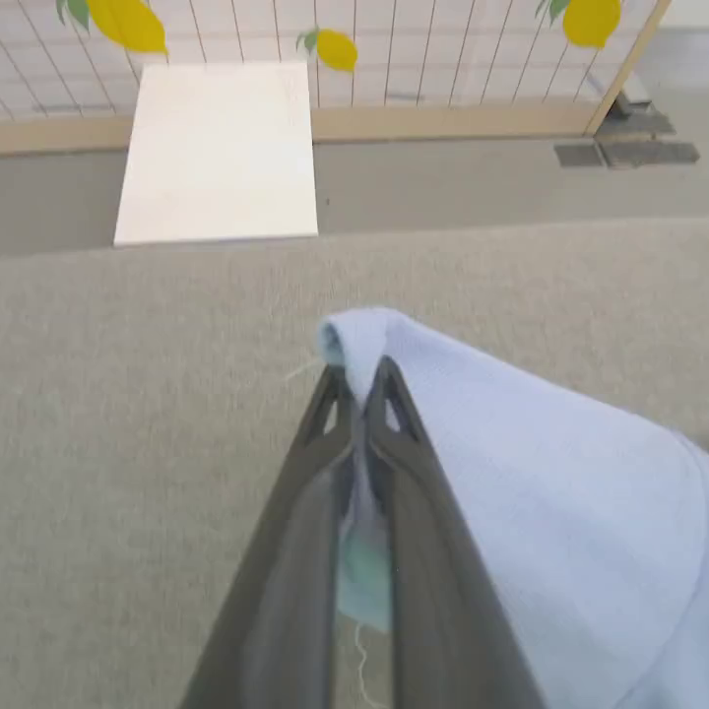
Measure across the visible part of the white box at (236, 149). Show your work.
Physical span ≈ 22.5 cm
Endpoints: (127, 155), (313, 146)
Span in the image = √((313 − 127)² + (155 − 146)²) = 186 px
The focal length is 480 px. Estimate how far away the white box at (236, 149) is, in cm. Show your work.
Depth = focal length × physical span ÷ span in the image = 480 × 22.5 ÷ 186 = 58.1 cm
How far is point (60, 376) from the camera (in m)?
0.227
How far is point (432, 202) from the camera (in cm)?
74.0
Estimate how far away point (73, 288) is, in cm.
25.5
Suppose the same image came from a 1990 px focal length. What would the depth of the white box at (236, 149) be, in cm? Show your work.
Depth = focal length × physical span ÷ span in the image = 1990 × 22.5 ÷ 186 = 240.7 cm
